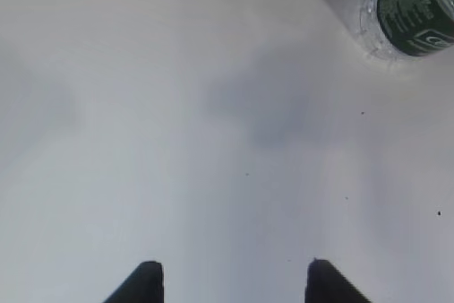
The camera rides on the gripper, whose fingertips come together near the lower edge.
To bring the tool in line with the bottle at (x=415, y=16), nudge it right.
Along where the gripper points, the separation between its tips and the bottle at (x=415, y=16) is 16.6 centimeters.
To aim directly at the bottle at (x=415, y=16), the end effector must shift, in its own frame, up.
